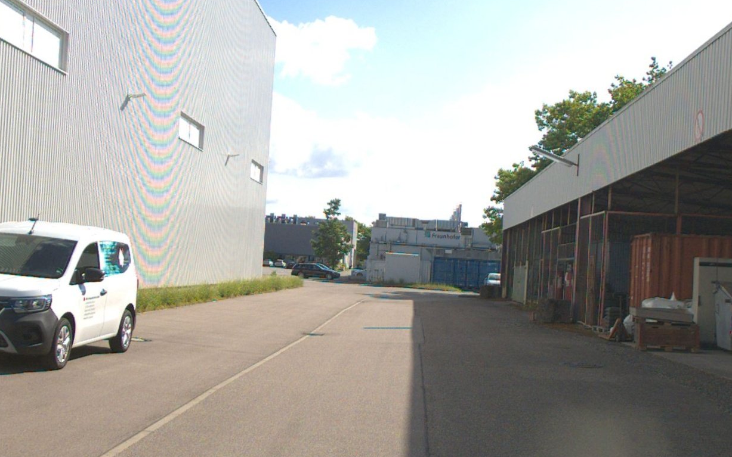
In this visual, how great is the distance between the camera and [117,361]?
1364 cm

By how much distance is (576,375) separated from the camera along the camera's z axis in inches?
582

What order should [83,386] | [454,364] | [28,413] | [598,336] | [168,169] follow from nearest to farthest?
[28,413], [83,386], [454,364], [598,336], [168,169]

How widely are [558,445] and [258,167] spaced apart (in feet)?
160

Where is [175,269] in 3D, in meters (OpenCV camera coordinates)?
(-7.35, 1.50, 36.94)

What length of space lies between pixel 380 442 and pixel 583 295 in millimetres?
23059

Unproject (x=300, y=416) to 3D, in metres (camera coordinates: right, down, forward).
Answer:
(-0.67, 1.84, 9.80)

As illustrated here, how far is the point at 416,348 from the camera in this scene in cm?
1834

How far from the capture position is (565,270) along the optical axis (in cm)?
3513

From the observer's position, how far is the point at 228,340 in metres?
18.9

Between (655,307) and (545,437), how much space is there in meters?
13.2

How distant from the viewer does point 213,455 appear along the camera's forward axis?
25.4 ft

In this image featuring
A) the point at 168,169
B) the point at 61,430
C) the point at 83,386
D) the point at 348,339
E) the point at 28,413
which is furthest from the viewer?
the point at 168,169

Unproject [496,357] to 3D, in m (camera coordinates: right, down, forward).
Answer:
(2.33, 2.20, 17.33)

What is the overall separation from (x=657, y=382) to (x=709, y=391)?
90 centimetres

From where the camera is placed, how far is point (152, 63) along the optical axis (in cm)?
3233

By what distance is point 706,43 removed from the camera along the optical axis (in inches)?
707

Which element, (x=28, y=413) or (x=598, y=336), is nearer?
(x=28, y=413)

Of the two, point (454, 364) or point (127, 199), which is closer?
point (454, 364)

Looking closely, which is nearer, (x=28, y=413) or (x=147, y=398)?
(x=28, y=413)

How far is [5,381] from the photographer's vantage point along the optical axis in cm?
1077

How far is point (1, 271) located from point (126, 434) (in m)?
4.48

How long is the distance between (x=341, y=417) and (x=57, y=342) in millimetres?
4151
